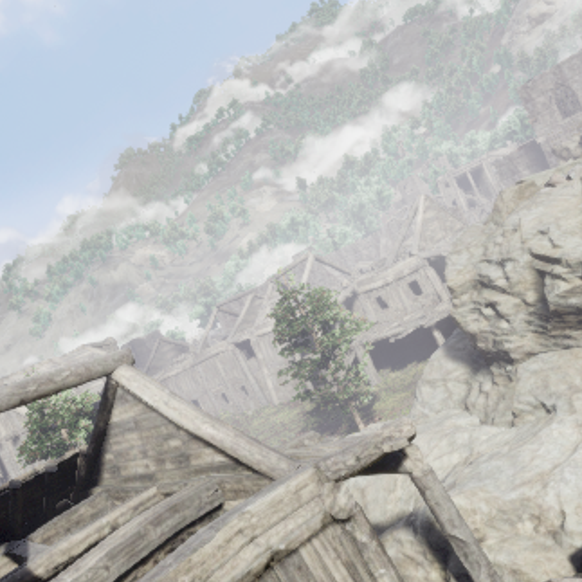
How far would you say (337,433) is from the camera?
92.6 ft

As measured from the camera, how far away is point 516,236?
16.3m

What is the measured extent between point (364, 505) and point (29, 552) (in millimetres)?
10133

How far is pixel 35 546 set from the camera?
10397mm

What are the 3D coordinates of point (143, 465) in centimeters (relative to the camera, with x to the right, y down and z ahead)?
(-314, 373, 1166)

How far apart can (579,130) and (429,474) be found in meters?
48.5

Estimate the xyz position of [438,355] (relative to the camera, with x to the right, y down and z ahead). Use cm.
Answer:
(508, 239, 2050)

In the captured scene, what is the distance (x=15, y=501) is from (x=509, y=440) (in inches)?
471

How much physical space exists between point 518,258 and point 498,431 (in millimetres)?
4608

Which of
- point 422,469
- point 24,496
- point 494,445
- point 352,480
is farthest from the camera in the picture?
point 352,480

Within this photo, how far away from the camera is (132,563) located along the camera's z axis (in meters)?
8.30

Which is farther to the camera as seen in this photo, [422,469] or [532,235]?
[532,235]

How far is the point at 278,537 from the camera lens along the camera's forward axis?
24.4ft

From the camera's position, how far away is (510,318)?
1601 centimetres

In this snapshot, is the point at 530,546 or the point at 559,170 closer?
the point at 530,546

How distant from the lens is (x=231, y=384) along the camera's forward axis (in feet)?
146

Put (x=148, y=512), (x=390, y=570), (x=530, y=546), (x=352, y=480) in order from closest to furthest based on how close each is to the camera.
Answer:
(x=390, y=570) → (x=148, y=512) → (x=530, y=546) → (x=352, y=480)

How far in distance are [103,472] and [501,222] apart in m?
13.0

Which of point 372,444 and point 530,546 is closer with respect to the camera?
point 372,444

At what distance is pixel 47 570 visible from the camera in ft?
30.7

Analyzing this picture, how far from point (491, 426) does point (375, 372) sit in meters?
18.0

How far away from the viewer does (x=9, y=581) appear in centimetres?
899

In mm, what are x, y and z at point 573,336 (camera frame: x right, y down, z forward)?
(7085, 1240, 15158)
